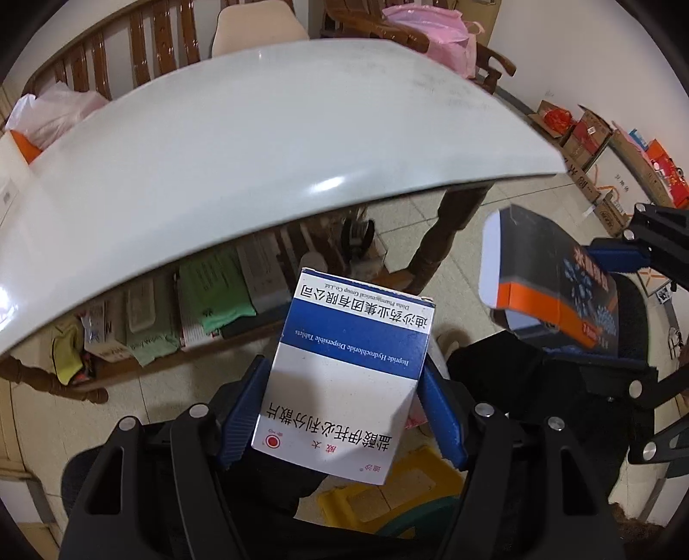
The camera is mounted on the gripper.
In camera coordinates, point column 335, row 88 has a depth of 21.1 cm.
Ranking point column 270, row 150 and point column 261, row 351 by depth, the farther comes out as point column 261, row 351.
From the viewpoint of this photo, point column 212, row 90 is 21.3 cm away.
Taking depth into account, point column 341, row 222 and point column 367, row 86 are 25.5 cm apart.
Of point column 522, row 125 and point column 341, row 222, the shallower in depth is point column 522, row 125.
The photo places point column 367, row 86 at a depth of 21.9 cm.
